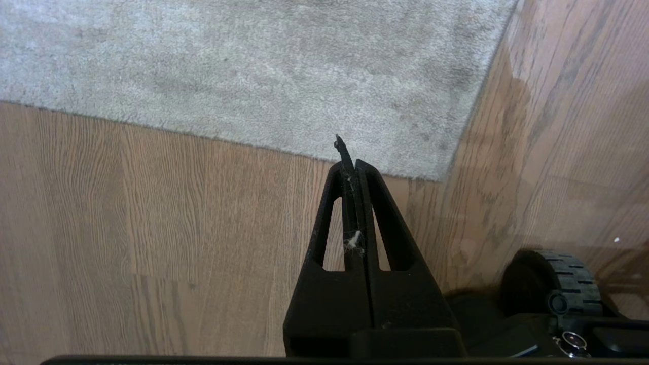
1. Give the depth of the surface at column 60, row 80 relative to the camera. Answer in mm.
455 mm
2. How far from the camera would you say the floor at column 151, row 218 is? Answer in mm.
548 mm
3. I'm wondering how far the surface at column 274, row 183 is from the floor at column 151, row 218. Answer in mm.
221 mm
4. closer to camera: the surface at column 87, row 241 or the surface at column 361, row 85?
the surface at column 361, row 85
